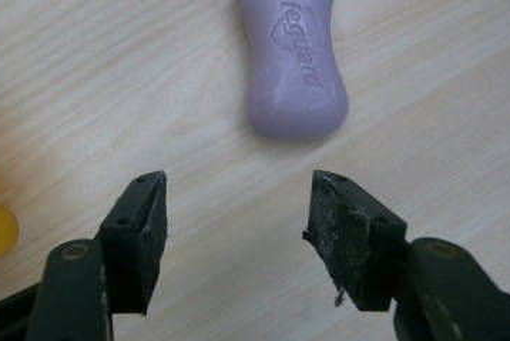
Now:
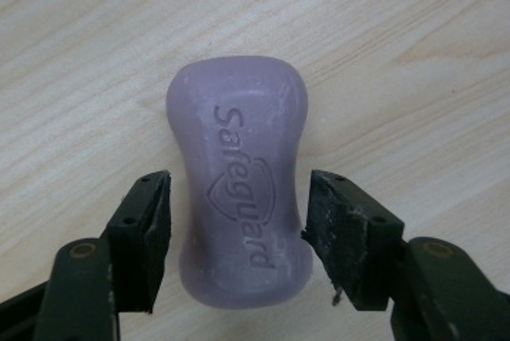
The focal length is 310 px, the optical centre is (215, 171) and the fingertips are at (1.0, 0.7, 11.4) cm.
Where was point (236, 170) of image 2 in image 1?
[291, 15]
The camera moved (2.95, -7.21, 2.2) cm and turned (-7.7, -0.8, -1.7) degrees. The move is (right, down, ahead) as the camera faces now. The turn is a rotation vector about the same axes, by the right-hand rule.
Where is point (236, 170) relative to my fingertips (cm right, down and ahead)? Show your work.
Match in image 1: (291, 15)
Lens distortion: small
Without the rotation = (291, 15) rotated by (7.7, 0.8, 1.7) degrees = (308, -39)
Disparity in y = -39 - 170 = -209 px
Pixels from centre = -39 - 171 = -210 px
Depth = (focal length * move down - pixels from centre * move ahead) / disparity = (310 * (-7.21) - (-210) * 2.2) / (-209) = (-2235.1 - (-462)) / (-209) = -1773.1 / (-209) = 8.5 cm
Right of the camera = (x - centre x) * depth / focal length = (236 - 215) * 8.5 / 310 = 0.6 cm
Down from the camera = (y - centre y) * depth / focal length = (170 - 171) * 8.5 / 310 = 0.0 cm
From the fingertips = (right, down, depth) - fingertips = (0.6, 0.0, 8.5) - (1.0, 0.7, 11.4) = (-0.4, -0.7, -2.9) cm
If I closed now, would that point be between the fingertips? maybe
